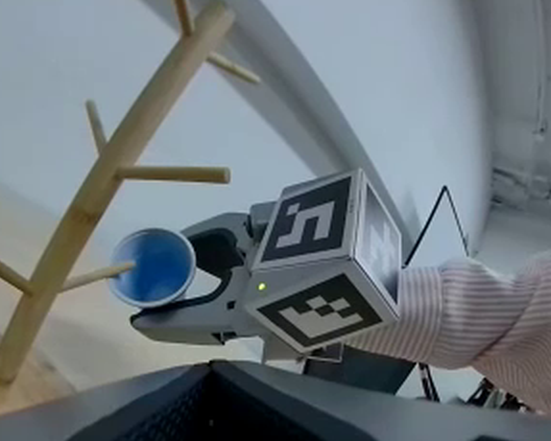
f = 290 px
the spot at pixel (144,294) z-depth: 21.2 cm
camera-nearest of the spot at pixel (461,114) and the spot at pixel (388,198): the spot at pixel (388,198)
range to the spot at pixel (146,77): 63.7 cm
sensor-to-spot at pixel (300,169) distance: 110.8 cm
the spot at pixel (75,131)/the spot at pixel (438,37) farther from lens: the spot at pixel (438,37)
